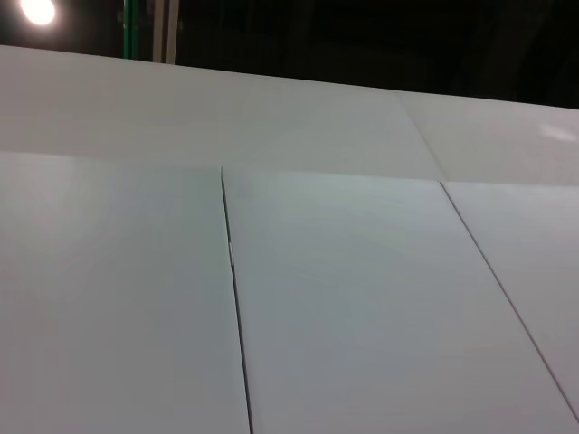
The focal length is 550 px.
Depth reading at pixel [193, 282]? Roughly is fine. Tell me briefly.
Approximately 69 cm.
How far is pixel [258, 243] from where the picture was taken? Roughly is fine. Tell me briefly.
The camera is 77 cm from pixel [258, 243].
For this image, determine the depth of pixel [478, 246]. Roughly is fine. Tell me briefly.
I'd estimate 89 cm.
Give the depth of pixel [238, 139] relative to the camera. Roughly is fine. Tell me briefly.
Looks like 98 cm.
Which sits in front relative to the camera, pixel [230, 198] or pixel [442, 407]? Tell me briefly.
The closer one is pixel [442, 407].
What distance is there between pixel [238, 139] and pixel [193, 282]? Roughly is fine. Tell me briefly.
About 36 cm, straight-line.
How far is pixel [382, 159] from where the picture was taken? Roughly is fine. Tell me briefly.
Somewhere near 104 cm.
